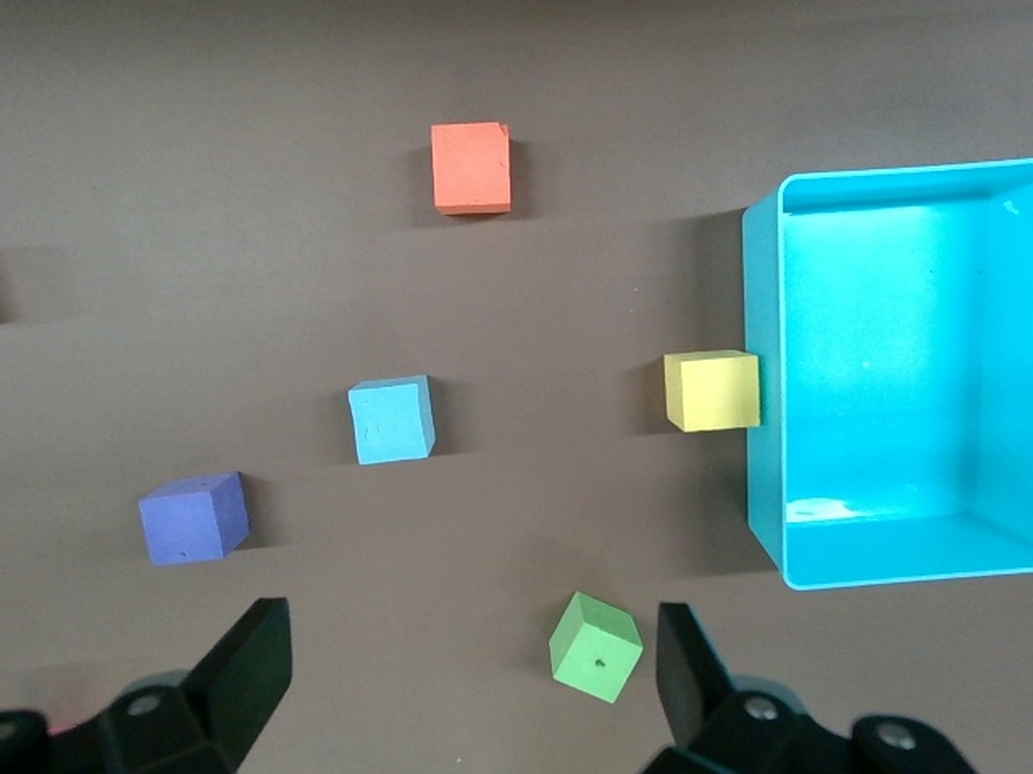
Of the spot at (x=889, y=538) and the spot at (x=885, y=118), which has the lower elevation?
the spot at (x=885, y=118)
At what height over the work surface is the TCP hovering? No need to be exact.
41 centimeters
